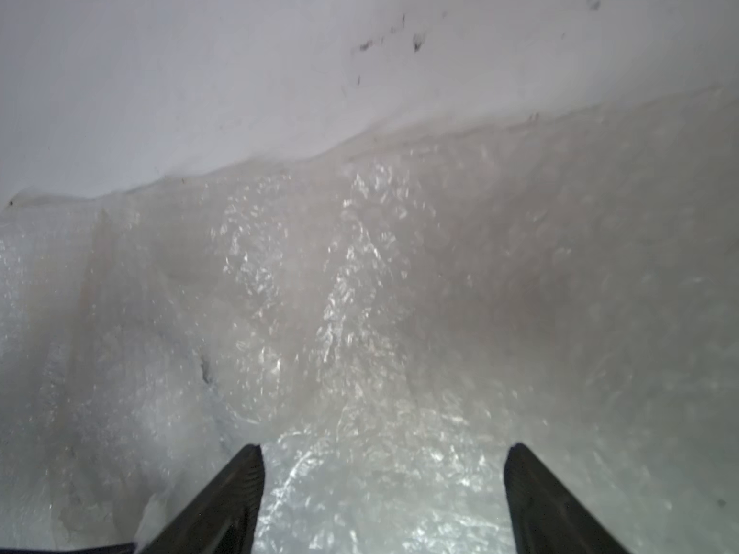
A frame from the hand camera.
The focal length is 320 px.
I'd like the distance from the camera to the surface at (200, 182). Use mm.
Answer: I'd estimate 218 mm.
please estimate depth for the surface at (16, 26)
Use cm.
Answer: It's 35.9 cm away.
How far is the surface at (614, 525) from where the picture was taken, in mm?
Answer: The camera is 112 mm from the surface at (614, 525).
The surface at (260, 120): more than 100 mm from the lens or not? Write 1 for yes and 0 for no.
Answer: 1
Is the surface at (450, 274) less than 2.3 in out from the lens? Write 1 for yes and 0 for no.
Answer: 0
